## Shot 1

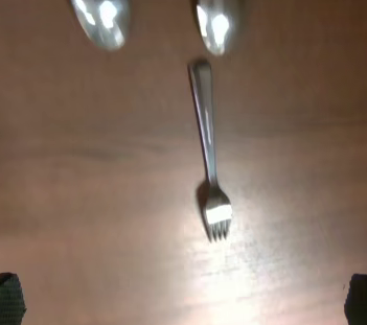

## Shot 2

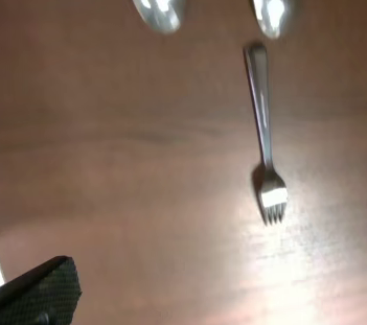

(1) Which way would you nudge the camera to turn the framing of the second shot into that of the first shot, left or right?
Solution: right
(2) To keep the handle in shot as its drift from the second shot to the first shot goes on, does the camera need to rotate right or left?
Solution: left
